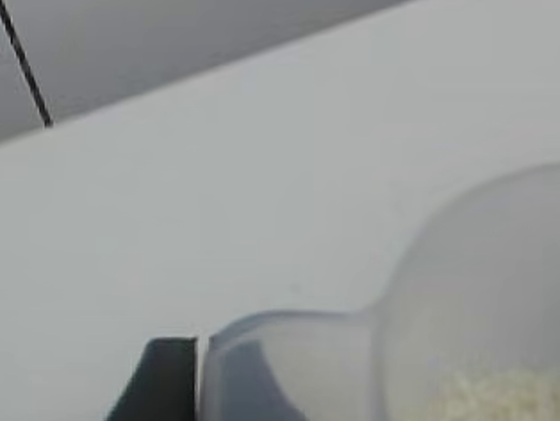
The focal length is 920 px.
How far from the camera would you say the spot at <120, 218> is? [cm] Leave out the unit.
33.7
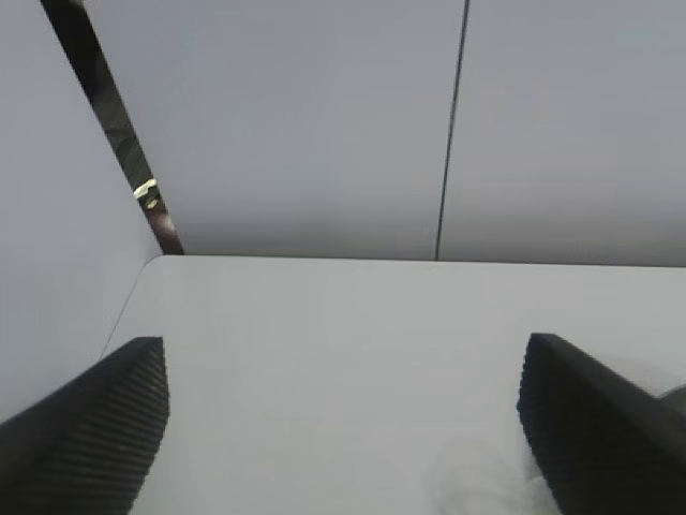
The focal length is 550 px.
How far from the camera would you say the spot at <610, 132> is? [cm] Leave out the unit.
63.4
